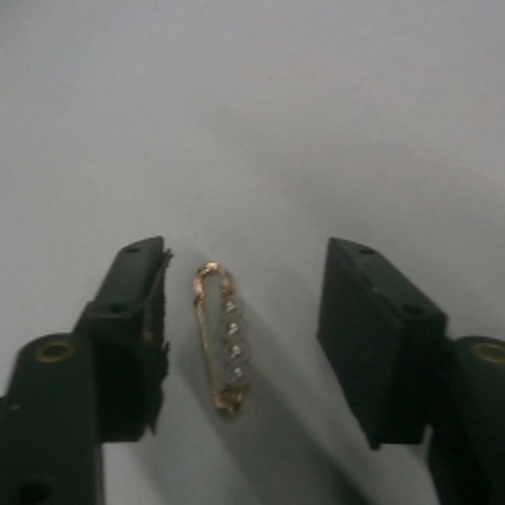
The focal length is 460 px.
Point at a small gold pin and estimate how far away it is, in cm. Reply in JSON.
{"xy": [221, 337], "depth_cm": 11.9}
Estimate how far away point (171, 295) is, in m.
0.13
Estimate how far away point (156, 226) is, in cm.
13.9
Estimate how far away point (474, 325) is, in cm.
10.8
